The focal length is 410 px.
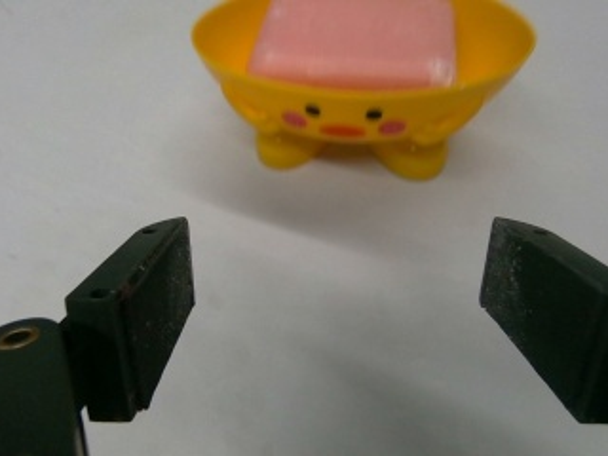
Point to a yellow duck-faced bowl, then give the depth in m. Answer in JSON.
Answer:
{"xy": [367, 105], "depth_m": 0.138}

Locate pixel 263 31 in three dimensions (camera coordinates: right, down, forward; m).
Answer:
(-0.016, -0.077, 0.160)

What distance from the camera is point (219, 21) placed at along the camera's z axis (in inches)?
6.86

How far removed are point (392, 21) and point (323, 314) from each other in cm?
11.4

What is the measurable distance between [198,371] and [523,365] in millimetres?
114

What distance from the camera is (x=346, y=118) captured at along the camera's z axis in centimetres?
14.5

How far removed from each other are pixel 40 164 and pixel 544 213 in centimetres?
24.1

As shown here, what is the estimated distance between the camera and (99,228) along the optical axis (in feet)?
0.611

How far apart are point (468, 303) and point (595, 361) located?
0.086 metres

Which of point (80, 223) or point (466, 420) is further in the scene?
point (80, 223)

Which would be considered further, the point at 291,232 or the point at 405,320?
the point at 291,232

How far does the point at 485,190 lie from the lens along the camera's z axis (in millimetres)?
180

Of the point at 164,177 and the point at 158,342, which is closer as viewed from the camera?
the point at 158,342

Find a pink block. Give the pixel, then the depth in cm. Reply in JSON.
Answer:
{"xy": [354, 44], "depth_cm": 15.1}

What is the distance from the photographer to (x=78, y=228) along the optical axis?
187mm

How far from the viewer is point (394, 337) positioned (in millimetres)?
150

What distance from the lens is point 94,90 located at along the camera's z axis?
239mm

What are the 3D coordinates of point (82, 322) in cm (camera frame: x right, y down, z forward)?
(-3.6, 1.5, 6.7)

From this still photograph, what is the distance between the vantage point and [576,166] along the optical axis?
184 mm
